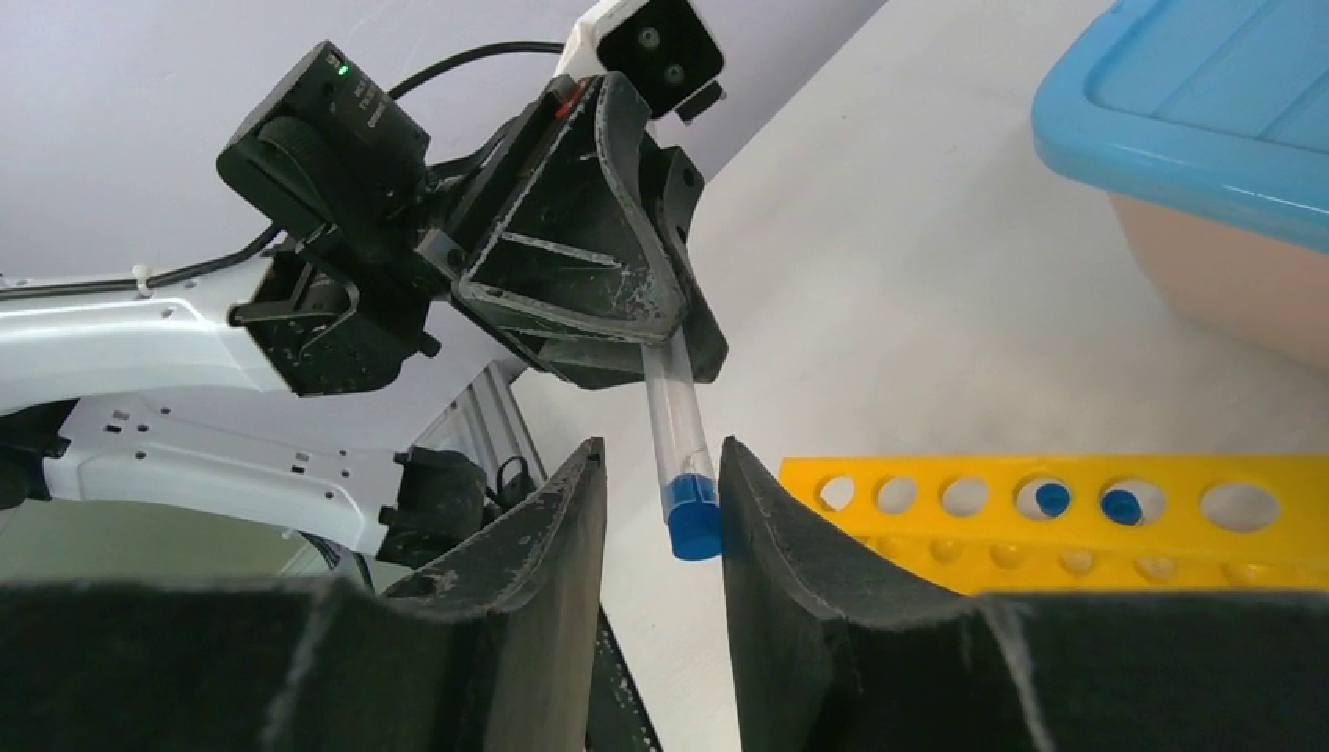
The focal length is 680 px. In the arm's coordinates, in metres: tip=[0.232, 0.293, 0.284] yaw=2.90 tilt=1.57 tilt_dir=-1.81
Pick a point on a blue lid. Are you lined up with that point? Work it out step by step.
Blue lid: at (1184, 94)
Where the gripper would land if it went straight down: (679, 464)
Gap right in the image: about 0.160 m
Gap up in the image: about 0.175 m
Image right, in the arm's axes = (cos(yaw), sin(yaw)) = (cos(2.90), sin(2.90)) = (-0.971, 0.239)
Image up, in the arm's axes = (-sin(yaw), cos(yaw)) = (-0.239, -0.971)
Move = gap right * image right + gap up * image up = 0.160 * (-0.971, 0.239) + 0.175 * (-0.239, -0.971) = (-0.197, -0.132) m
Goal = tip + move = (0.232, 0.293) + (-0.197, -0.132) = (0.035, 0.161) m
Distance to move = sqrt((-0.197)^2 + (-0.132)^2) = 0.237 m
Lined up (within 0.02 m)? 0.237 >= 0.02, so no
